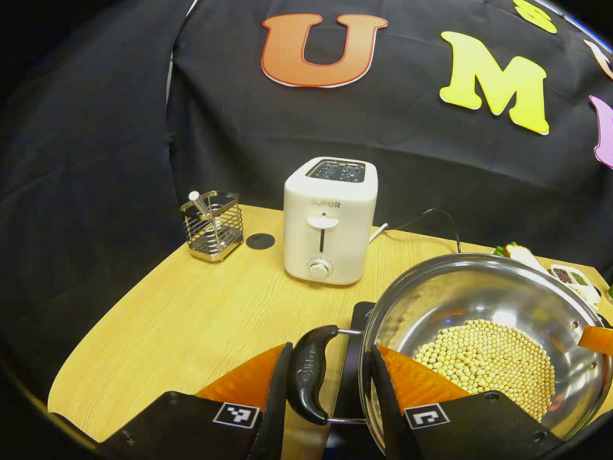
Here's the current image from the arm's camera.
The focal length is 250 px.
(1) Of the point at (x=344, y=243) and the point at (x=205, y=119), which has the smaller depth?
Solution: the point at (x=344, y=243)
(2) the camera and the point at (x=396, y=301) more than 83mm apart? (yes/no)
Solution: yes
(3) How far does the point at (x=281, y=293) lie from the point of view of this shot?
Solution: about 319mm
